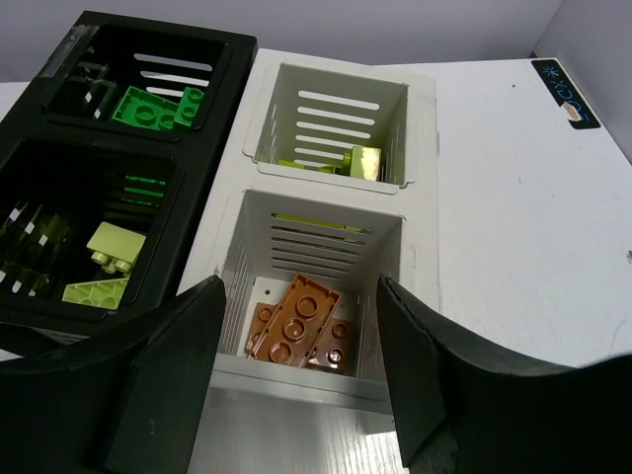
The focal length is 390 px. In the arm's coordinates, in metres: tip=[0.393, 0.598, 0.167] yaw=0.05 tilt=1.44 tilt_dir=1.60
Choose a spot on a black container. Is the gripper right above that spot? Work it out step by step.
Black container: pixel (89, 168)
Spot straight below the gripper: (287, 358)
Gap right in the image ≈ -0.110 m
Gap up in the image ≈ 0.073 m
Image right, in the arm's axes = (cos(yaw), sin(yaw)) = (cos(0.05), sin(0.05)) = (0.999, 0.050)
Image up, in the arm's axes = (-sin(yaw), cos(yaw)) = (-0.050, 0.999)
Move = gap right · image right + gap up · image up = -0.110 · (0.999, 0.050) + 0.073 · (-0.050, 0.999) = (-0.114, 0.067) m
Target = tip + move = (0.393, 0.598) + (-0.114, 0.067) = (0.279, 0.665) m
Distance to move = √((-0.114)² + 0.067²) = 0.132 m
Lined up (within 0.02 m)? 0.132 ≥ 0.02, so no
